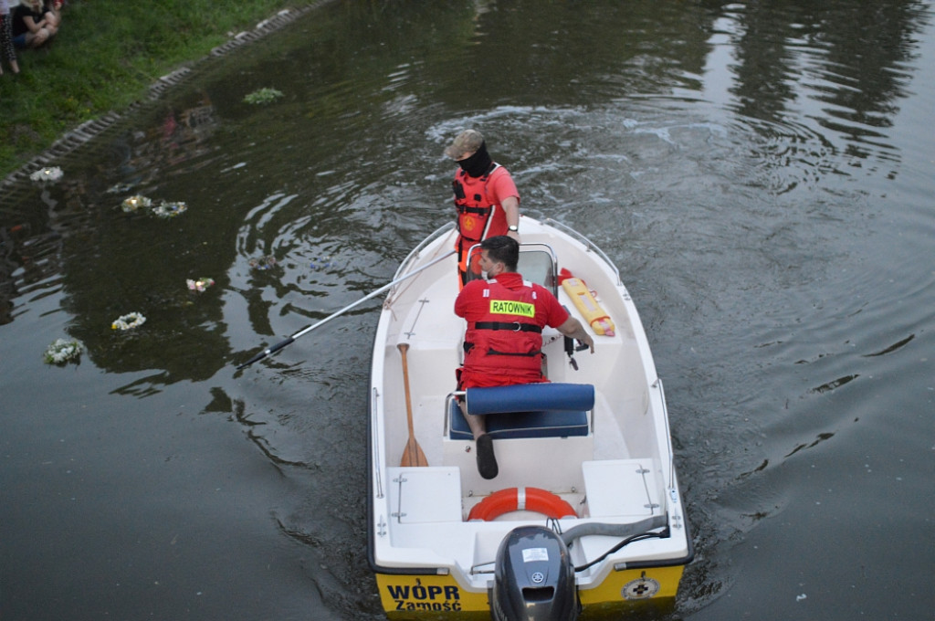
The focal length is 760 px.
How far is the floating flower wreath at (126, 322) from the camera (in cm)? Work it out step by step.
Opposite edges: (111, 328), (145, 317)
True size ≈ 34.7 cm
Apparent size = √((145 - 111)² + (328 - 317)²) = 36 px
Distance = focal length × true size / apparent size = 760 × 34.7 / 36 = 732.6 cm
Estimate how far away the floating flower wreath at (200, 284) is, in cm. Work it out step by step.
Opposite edges: (185, 283), (214, 283)
True size ≈ 29.5 cm
Apparent size = 214 - 185 = 29 px
Distance = focal length × true size / apparent size = 760 × 29.5 / 29 = 773.1 cm
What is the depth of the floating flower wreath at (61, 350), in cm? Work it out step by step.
Opposite edges: (44, 353), (83, 351)
True size ≈ 36.2 cm
Apparent size = √((83 - 44)² + (353 - 351)²) = 39 px
Distance = focal length × true size / apparent size = 760 × 36.2 / 39 = 705.4 cm
